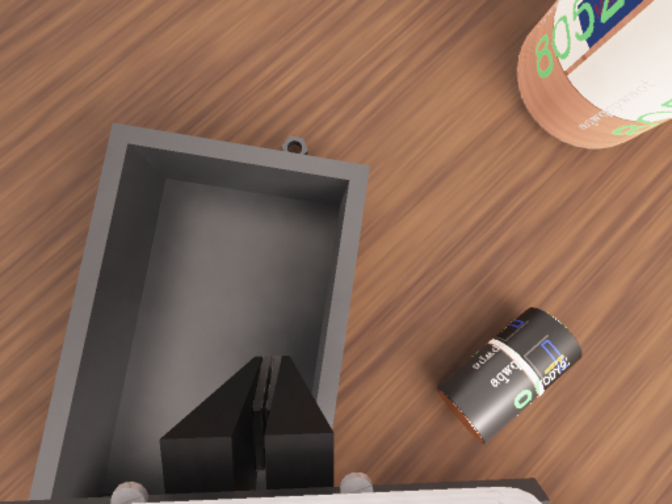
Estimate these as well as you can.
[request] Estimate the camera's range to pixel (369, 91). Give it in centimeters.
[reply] Roughly 19.5 cm.
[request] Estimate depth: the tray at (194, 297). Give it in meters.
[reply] The tray at (194, 297) sits about 0.176 m away.
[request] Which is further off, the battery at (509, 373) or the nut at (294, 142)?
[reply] The more distant is the nut.
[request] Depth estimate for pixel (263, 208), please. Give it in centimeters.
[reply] I'd estimate 18.2 cm.
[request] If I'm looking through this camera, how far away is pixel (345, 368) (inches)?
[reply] Looks like 7.1 in.
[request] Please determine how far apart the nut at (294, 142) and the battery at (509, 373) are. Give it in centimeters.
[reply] It comes to 12.4 cm.
